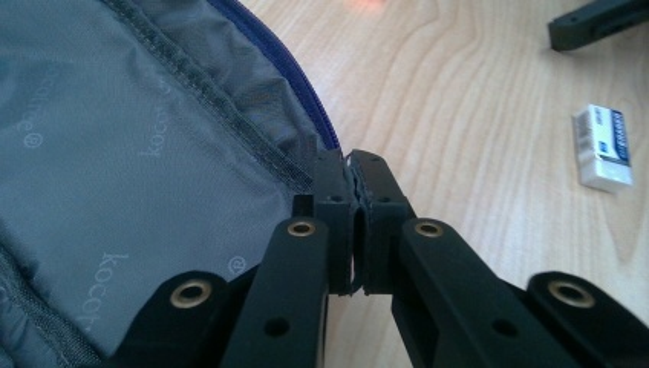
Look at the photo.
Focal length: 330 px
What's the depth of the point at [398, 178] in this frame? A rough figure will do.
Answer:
6 in.
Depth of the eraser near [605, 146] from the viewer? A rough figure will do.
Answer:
6 in.
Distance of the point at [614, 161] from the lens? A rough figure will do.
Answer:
6 in.
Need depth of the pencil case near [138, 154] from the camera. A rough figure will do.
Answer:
6 in.
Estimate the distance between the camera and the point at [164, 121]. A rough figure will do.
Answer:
6 in.
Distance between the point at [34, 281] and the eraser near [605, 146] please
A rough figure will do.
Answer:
10 in.
